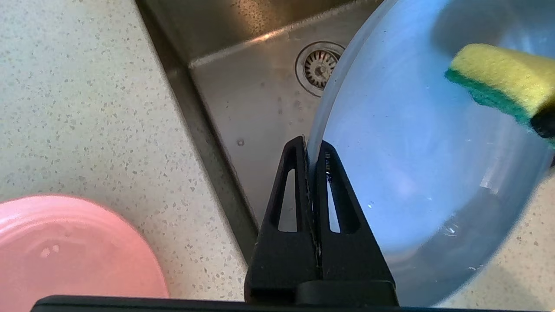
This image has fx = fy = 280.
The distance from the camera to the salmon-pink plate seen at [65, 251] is 23.1 cm.
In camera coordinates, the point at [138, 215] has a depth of 24.4 cm.
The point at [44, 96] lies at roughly 26.2 cm from the camera.
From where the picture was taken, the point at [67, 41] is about 27.5 cm away.
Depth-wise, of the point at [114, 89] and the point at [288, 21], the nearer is the point at [114, 89].
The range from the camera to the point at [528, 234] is 28.0 cm.
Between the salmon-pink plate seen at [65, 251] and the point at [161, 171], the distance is 10.0 cm.
